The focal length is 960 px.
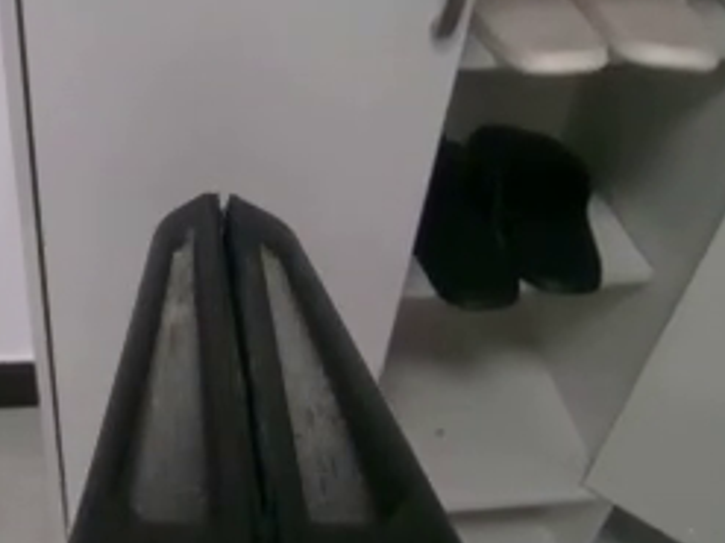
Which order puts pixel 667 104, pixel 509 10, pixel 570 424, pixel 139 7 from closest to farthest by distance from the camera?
pixel 139 7 < pixel 509 10 < pixel 667 104 < pixel 570 424

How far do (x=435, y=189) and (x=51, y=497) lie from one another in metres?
0.441

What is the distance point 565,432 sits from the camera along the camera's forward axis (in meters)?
0.865

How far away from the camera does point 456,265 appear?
0.704m

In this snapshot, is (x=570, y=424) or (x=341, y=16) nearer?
(x=341, y=16)

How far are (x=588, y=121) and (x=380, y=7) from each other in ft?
1.322

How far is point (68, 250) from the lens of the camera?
0.494 m

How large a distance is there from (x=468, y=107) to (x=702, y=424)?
0.295 meters

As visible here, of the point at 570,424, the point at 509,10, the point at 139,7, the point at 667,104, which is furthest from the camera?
the point at 570,424

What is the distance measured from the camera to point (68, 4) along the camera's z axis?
0.403 m

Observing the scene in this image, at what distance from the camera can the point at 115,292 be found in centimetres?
52.3

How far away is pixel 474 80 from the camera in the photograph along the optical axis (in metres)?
0.804

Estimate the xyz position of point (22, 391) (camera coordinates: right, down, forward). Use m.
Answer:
(-0.331, 0.118, 0.895)

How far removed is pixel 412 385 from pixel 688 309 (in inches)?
10.22

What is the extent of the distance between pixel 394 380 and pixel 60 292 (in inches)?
16.40

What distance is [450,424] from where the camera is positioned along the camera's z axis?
85.3cm

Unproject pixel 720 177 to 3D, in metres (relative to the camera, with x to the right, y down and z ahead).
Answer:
(0.217, -0.059, 0.667)

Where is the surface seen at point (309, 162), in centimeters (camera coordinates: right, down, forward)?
(-2.9, -5.7, 50.8)

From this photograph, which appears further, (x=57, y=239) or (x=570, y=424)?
(x=570, y=424)

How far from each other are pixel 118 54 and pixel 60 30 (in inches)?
1.17

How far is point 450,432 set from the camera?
33.31 inches

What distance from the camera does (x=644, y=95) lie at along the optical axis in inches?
29.43
